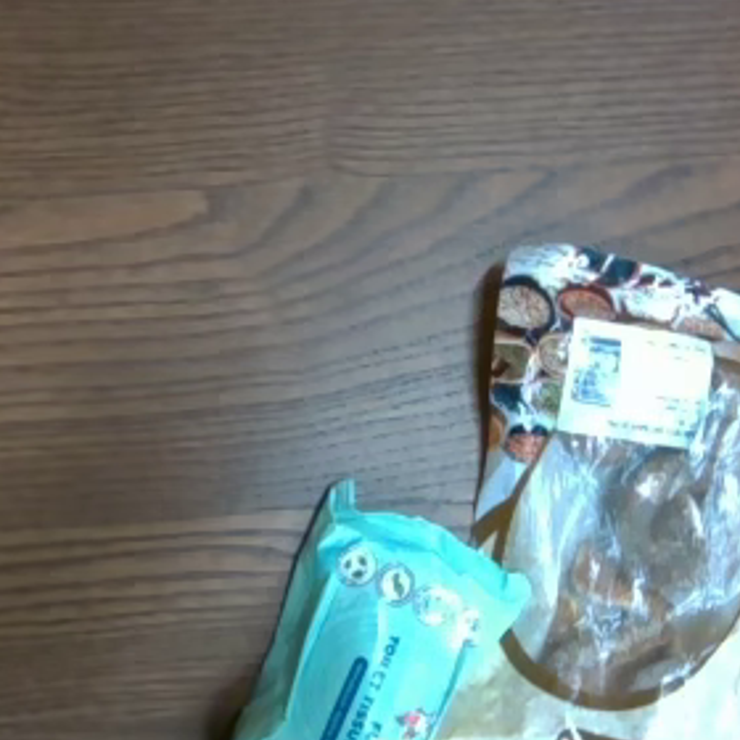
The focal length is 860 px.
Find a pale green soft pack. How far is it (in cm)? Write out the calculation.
Location: (400, 606)
Endpoints: (271, 648), (434, 723)
Apparent size = √((434 − 271)² + (723 − 648)²) = 179 px
Physical size ≈ 6.3 cm
Distance = focal length × physical size ÷ apparent size = 860 × 6.3 ÷ 179 = 30.3 cm
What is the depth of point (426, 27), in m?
0.330
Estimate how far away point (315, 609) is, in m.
0.300
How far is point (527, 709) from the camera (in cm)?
29.7
